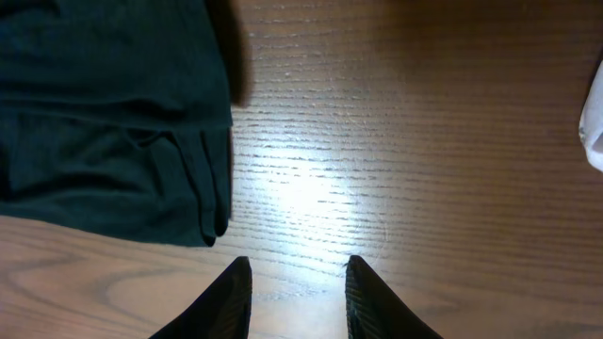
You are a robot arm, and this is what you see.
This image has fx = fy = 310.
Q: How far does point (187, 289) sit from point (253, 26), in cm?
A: about 19.4 cm
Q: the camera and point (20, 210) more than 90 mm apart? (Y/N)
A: Y
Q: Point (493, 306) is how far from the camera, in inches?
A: about 7.3 in
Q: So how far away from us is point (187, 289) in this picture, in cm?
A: about 23.3 cm
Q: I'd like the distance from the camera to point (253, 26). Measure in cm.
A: about 14.1 cm
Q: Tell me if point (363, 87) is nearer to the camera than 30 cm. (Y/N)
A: Y
